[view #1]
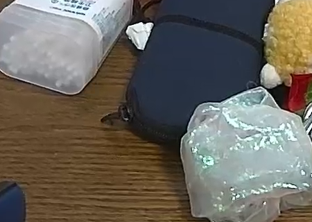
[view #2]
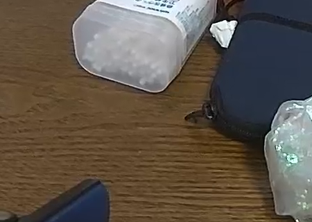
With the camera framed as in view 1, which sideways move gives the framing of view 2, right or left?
Left.
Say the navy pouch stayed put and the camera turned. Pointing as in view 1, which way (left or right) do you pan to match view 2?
Left.
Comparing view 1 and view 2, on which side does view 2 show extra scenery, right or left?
Left.
